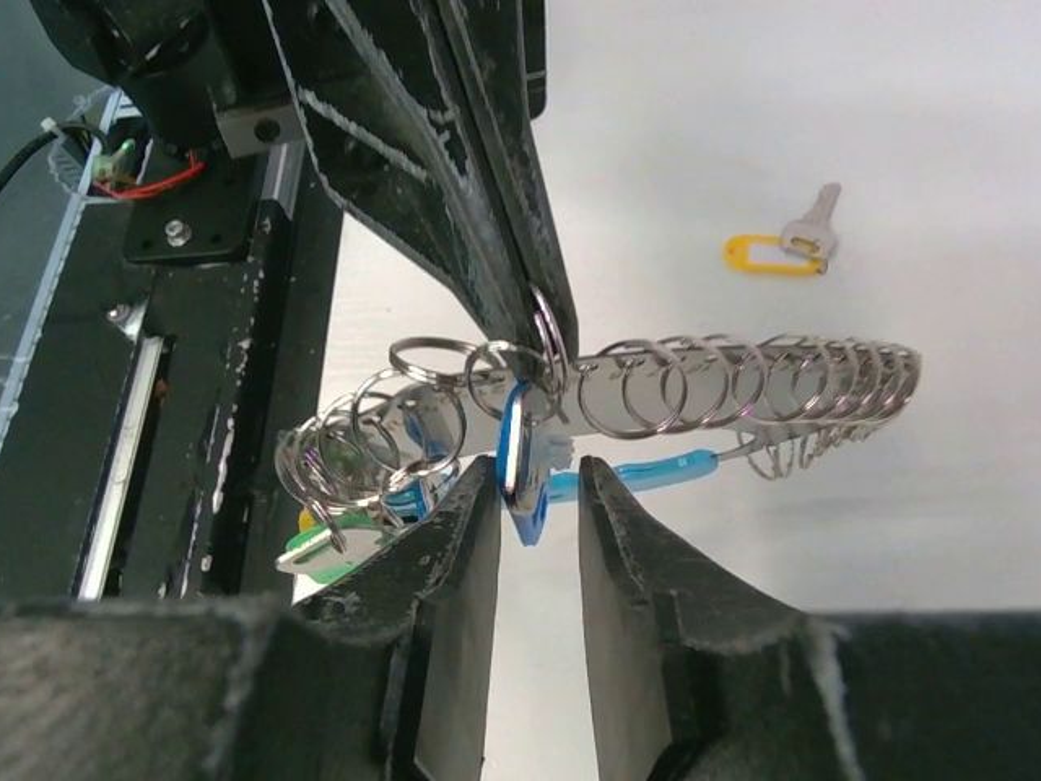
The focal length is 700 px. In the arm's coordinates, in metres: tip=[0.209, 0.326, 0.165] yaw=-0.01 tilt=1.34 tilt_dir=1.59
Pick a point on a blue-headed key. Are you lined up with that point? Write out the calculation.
Blue-headed key: at (516, 464)
Spot straight below the gripper: (537, 471)
Error right in the image: about -0.001 m
Error up in the image: about -0.005 m
Image right, in the arm's axes = (cos(yaw), sin(yaw)) = (cos(-0.01), sin(-0.01)) = (1.000, -0.010)
Image up, in the arm's axes = (-sin(yaw), cos(yaw)) = (0.010, 1.000)
Move = error right * image right + error up * image up = -0.001 * (1.000, -0.010) + (-0.005) * (0.010, 1.000) = (-0.001, -0.005) m
Target = tip + move = (0.209, 0.326) + (-0.001, -0.005) = (0.208, 0.321) m
Distance to move = sqrt((-0.001)^2 + (-0.005)^2) = 0.005 m
Lined up (within 0.02 m)? 0.005 < 0.02, so yes
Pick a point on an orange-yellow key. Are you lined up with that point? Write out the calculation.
Orange-yellow key: at (776, 246)
Spot straight below the gripper: (537, 471)
Error right in the image: about 0.102 m
Error up in the image: about 0.171 m
Image right, in the arm's axes = (cos(yaw), sin(yaw)) = (cos(-0.01), sin(-0.01)) = (1.000, -0.010)
Image up, in the arm's axes = (-sin(yaw), cos(yaw)) = (0.010, 1.000)
Move = error right * image right + error up * image up = 0.102 * (1.000, -0.010) + 0.171 * (0.010, 1.000) = (0.104, 0.170) m
Target = tip + move = (0.209, 0.326) + (0.104, 0.170) = (0.313, 0.496) m
Distance to move = sqrt(0.104^2 + 0.170^2) = 0.199 m
Lined up (within 0.02 m)? 0.199 >= 0.02, so no
